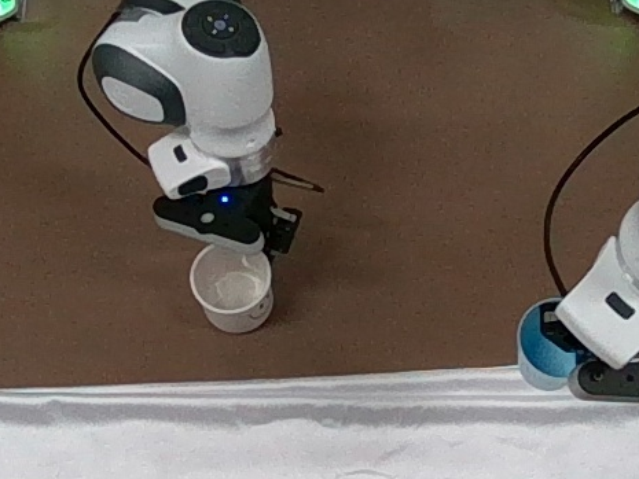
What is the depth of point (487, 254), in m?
1.148
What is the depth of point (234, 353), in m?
1.114
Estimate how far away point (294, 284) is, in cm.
114.2
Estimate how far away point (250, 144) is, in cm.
88.4
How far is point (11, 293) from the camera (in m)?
1.149
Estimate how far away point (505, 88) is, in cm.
123.0
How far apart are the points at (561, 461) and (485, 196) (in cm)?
35.6
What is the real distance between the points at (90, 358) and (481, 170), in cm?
55.8
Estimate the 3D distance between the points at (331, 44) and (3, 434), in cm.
67.5
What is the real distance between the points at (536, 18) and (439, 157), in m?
0.268
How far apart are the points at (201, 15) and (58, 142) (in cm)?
49.8
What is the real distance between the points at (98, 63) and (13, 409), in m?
0.446
